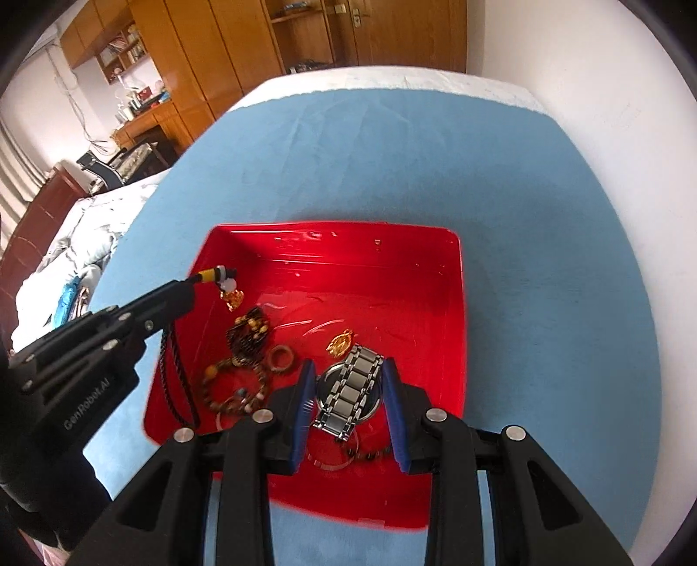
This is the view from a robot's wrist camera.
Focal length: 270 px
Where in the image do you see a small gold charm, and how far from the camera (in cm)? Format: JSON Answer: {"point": [342, 342], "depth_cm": 23.6}
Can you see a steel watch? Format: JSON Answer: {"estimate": true}
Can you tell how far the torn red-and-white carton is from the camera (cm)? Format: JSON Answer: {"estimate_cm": null}
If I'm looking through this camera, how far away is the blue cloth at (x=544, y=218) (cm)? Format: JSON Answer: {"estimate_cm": 28.3}
